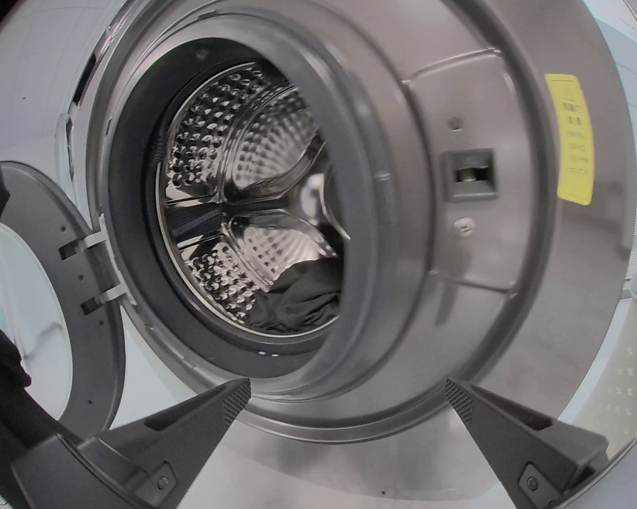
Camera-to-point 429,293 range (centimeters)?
8.7 cm.

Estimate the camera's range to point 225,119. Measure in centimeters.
39.6 cm.

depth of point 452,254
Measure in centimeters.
7.8 cm.

